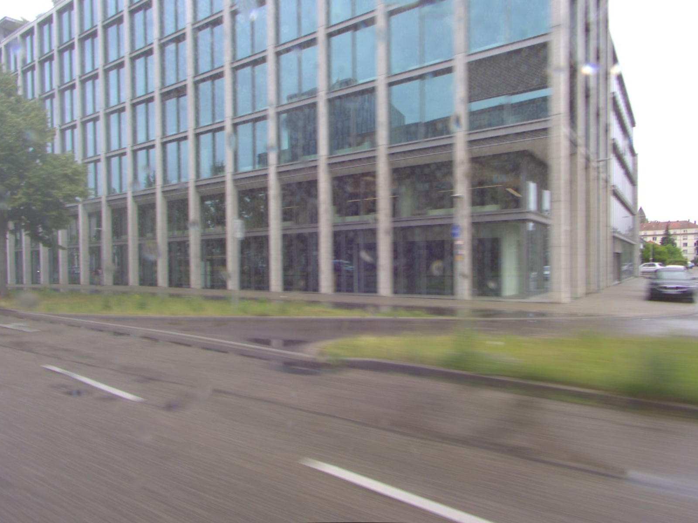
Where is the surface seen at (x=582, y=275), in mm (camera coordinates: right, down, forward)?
(11316, 655, 20641)

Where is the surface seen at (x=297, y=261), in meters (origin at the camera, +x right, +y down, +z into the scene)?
(-3.28, 0.01, 27.50)

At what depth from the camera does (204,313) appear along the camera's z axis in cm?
1390

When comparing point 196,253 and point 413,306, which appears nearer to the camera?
point 413,306

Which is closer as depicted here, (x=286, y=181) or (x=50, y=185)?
(x=50, y=185)

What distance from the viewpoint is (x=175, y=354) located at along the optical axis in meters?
7.98

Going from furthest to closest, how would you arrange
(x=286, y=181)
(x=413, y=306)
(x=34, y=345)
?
(x=286, y=181)
(x=413, y=306)
(x=34, y=345)

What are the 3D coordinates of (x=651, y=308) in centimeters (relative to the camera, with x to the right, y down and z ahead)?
(1165, 173, 1637)

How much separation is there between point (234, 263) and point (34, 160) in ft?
37.9

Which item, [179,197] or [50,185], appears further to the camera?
[179,197]

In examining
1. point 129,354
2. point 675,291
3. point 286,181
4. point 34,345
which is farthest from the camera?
point 286,181

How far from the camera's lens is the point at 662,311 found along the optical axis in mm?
15233

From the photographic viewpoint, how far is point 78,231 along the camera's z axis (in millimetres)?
42567

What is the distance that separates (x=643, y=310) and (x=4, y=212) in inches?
1114

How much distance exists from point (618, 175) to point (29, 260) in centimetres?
5637

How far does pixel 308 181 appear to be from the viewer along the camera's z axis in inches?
1067

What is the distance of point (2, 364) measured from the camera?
7029 millimetres

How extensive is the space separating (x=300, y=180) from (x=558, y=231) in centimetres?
1519

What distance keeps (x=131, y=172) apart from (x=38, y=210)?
1260cm

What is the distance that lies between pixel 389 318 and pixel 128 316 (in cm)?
831

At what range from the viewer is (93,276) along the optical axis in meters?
41.2

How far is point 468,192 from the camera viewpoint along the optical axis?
1995 centimetres

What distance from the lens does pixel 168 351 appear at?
8.12 metres
